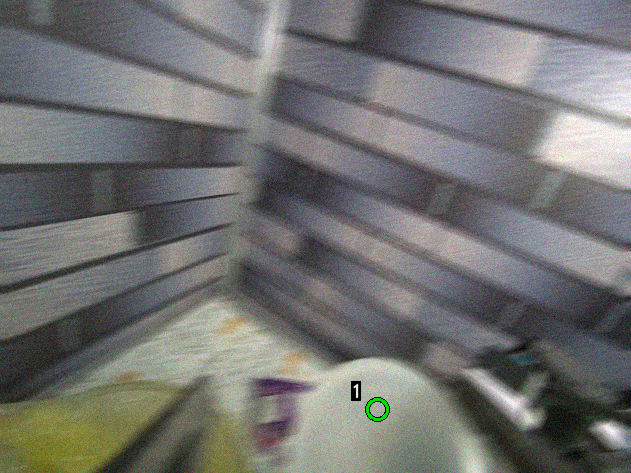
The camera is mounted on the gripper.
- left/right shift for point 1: 0.015 m right.
